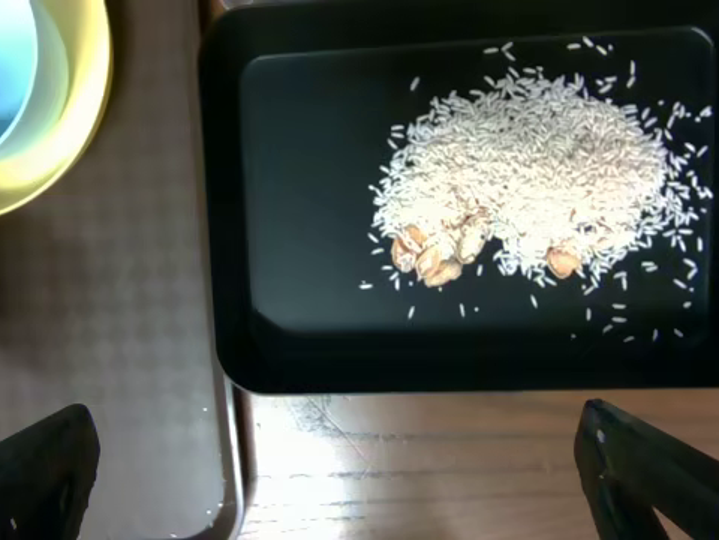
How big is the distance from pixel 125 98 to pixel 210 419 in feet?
0.62

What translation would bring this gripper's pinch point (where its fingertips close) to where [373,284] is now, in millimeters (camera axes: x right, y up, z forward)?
(14, 27, 178)

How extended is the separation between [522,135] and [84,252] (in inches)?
9.96

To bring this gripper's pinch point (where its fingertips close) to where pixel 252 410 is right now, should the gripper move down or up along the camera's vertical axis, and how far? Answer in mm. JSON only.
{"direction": "down", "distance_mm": 48}

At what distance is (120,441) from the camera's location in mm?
283

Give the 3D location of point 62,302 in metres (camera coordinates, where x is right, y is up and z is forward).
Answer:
(-0.176, -0.019, 0.274)

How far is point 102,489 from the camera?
0.29 meters

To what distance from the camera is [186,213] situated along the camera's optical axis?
0.27 m

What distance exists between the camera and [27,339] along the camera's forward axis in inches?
10.90

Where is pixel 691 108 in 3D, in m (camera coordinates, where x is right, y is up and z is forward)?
(0.171, 0.084, 0.262)

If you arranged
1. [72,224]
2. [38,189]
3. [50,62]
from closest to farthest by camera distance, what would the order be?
[50,62] < [38,189] < [72,224]

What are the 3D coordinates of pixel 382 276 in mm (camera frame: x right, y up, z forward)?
(12, -4, 272)

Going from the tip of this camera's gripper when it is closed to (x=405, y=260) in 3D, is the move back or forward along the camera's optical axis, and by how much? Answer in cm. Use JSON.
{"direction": "forward", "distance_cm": 17.4}

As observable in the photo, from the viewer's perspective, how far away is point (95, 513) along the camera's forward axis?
288 millimetres

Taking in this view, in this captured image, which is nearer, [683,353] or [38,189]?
[38,189]

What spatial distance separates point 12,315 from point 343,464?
21.6cm

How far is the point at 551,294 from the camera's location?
27.2cm

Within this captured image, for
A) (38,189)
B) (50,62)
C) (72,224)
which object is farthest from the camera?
(72,224)

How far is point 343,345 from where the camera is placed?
0.28 m

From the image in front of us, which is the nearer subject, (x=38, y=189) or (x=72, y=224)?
(x=38, y=189)

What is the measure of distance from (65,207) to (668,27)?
1.114 ft

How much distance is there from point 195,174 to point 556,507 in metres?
0.28

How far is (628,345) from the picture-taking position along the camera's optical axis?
0.28 meters

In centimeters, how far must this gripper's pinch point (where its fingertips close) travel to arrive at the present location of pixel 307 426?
19.9

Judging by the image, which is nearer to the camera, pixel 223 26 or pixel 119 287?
pixel 223 26

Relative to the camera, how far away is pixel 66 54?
9.74 inches

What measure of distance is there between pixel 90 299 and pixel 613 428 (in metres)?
0.28
